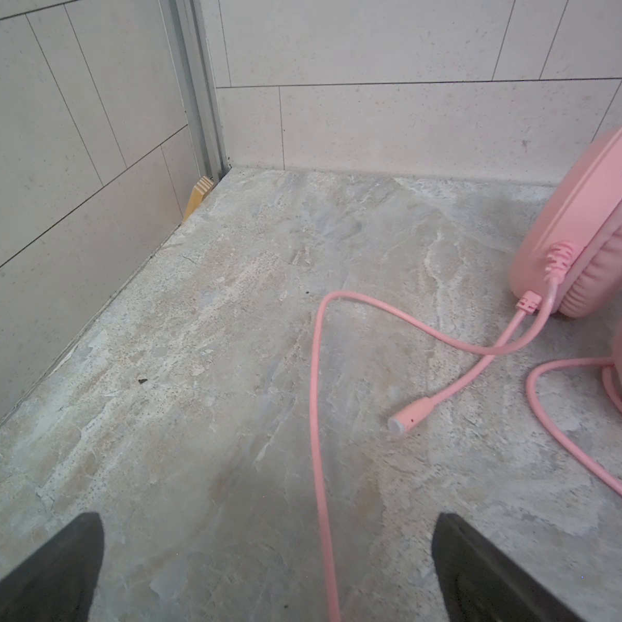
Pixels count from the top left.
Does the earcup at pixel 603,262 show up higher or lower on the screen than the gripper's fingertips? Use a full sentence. In the image, the earcup at pixel 603,262 appears higher than the gripper's fingertips.
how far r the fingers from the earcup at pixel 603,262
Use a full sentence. The distance separating the earcup at pixel 603,262 from the fingertips is 7.9 inches.
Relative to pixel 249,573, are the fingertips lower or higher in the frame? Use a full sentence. The fingertips are higher in the frame.
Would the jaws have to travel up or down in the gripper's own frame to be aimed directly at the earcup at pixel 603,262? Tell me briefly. The gripper should go up.
